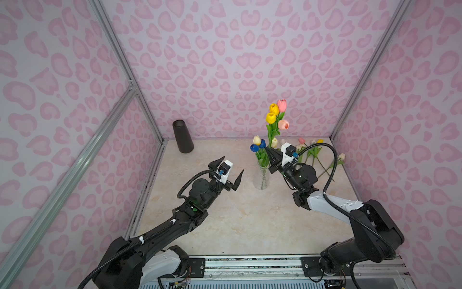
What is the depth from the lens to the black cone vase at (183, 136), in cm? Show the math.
Physical size ≈ 22.6 cm
Opposite edges: (178, 119), (188, 153)
Size in pixels = √((188 − 178)² + (153 − 119)²) = 35 px
Focal length ≈ 180 px
Distance from the camera = focal length × physical size / size in pixels = 180 × 22.6 / 35 = 116.2 cm
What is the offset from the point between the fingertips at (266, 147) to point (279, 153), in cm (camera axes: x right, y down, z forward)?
4.7, 2.8, -4.0
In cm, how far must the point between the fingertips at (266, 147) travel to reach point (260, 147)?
6.9
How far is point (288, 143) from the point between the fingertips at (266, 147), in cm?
11.7
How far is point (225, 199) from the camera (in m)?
0.95
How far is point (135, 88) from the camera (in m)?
0.93
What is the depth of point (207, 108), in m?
1.08
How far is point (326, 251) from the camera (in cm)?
66.1
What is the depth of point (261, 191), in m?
0.98
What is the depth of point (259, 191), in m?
0.98
